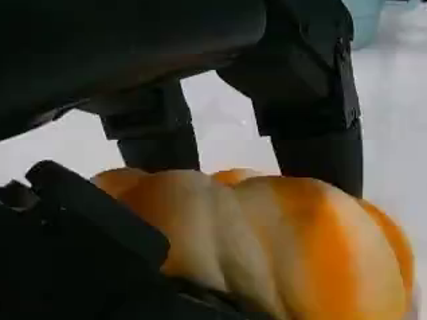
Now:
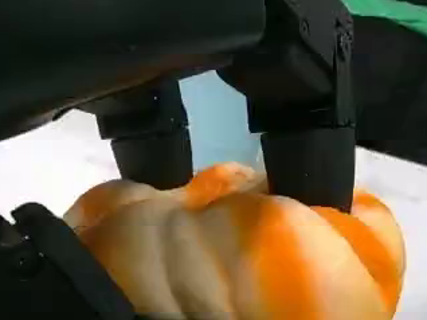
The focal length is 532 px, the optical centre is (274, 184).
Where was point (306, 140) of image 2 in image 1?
moved
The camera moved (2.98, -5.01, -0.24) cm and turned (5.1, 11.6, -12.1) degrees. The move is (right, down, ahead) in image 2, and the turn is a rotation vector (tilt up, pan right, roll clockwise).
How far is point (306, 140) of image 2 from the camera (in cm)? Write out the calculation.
Same point in image 1: it moved, so can't triangulate
Depth ≈ 12.9 cm
